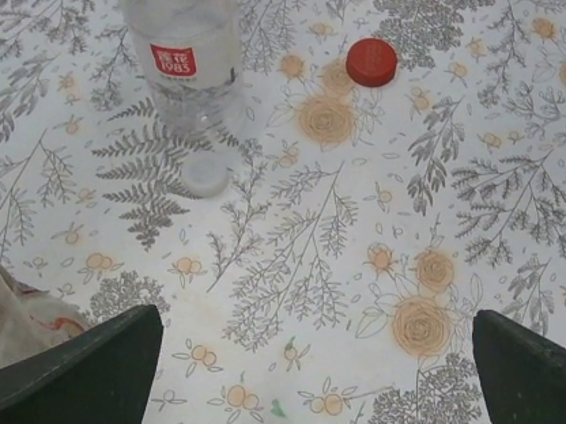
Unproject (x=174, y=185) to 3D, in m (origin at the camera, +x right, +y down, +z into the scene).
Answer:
(-0.077, -0.018, 0.391)

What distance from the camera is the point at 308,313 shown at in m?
0.350

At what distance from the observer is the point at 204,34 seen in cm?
31.0

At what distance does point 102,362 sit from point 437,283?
0.286m

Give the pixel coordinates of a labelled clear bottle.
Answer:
[182, 36]

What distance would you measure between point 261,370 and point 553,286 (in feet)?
0.687

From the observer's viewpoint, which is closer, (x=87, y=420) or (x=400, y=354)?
(x=87, y=420)

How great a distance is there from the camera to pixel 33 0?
46.2 cm

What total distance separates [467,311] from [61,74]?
1.153ft

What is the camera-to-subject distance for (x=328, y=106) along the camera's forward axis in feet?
1.376

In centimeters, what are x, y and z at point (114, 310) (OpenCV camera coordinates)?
(-10.9, 6.5, 35.2)

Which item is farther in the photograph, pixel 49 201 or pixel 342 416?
pixel 49 201

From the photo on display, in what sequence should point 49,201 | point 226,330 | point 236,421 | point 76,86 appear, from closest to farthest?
point 236,421 < point 226,330 < point 49,201 < point 76,86

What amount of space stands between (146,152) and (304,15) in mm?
177

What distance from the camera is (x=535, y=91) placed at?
427mm

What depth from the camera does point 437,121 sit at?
1.358 ft

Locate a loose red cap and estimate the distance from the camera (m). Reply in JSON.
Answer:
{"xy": [372, 61], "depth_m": 0.424}

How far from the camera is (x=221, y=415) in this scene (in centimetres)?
32.3

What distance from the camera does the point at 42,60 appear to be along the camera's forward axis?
1.433 feet
